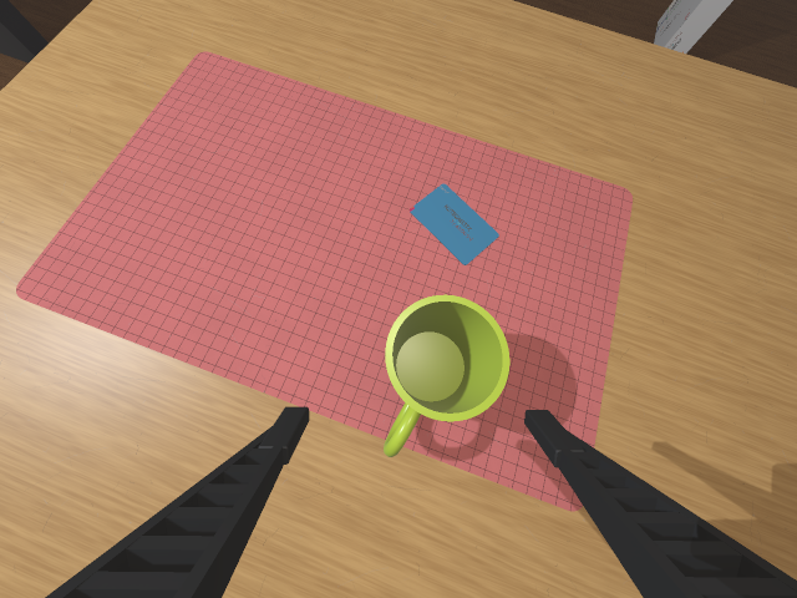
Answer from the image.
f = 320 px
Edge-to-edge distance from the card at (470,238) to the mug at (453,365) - 7.2 centimeters
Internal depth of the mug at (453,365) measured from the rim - 8.2 centimeters
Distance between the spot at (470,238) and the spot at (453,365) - 13.4 centimeters
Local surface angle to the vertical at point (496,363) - 4°
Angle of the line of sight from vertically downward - 17°
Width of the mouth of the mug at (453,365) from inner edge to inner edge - 7.5 centimeters
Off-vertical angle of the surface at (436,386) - 90°
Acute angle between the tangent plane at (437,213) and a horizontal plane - 0°
